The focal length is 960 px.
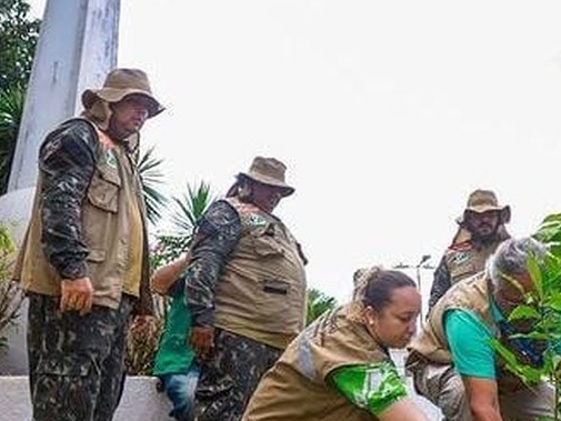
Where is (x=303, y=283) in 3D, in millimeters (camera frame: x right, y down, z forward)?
(127, 387, 5112)

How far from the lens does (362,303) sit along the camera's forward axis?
3.53 meters

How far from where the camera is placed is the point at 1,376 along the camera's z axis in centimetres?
576

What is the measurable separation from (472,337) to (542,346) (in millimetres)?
572

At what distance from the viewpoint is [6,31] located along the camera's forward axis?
64.2ft

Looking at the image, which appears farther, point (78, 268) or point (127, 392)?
point (127, 392)

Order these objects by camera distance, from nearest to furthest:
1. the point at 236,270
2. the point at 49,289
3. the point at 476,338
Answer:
the point at 476,338, the point at 49,289, the point at 236,270

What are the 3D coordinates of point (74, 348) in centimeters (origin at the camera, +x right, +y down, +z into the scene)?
(-79, 53, 388)

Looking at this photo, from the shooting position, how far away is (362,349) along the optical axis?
3413 millimetres

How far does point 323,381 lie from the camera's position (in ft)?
11.5

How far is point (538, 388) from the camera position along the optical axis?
3.88m

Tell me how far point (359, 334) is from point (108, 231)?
128 cm

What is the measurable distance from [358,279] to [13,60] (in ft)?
54.8

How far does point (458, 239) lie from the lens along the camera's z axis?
218 inches

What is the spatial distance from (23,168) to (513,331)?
4.49 m

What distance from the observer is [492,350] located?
339cm

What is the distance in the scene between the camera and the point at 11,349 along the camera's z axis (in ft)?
19.6

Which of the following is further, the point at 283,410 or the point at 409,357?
the point at 409,357

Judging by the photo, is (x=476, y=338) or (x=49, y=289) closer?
(x=476, y=338)

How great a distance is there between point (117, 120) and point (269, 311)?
119 centimetres

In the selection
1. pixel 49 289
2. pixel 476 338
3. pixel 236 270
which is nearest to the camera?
pixel 476 338

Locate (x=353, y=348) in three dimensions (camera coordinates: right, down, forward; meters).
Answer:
(0.26, 0.49, 3.41)

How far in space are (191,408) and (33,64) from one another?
141 inches
